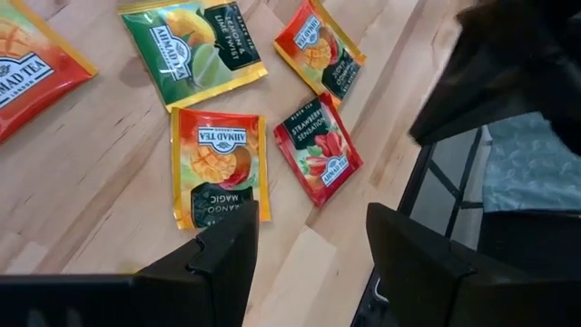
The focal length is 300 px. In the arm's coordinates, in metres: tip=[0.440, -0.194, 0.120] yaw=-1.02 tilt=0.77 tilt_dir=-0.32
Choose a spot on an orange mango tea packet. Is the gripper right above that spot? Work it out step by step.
Orange mango tea packet: at (219, 163)
Going straight down, the gripper lands at: (213, 210)
Offset right in the image ~ 0.001 m
Offset up in the image ~ 0.031 m
Image right, in the arm's axes = (cos(yaw), sin(yaw)) = (cos(-1.02), sin(-1.02)) = (0.523, -0.852)
Image up, in the arm's axes = (-sin(yaw), cos(yaw)) = (0.852, 0.523)
Move = offset right * image right + offset up * image up = 0.001 * (0.523, -0.852) + 0.031 * (0.852, 0.523) = (0.027, 0.015) m
New position = tip + move = (0.440, -0.194) + (0.027, 0.015) = (0.467, -0.179) m
Length of the move = sqrt(0.027**2 + 0.015**2) = 0.031 m
Lined up (within 0.02 m)? 0.031 >= 0.02, so no
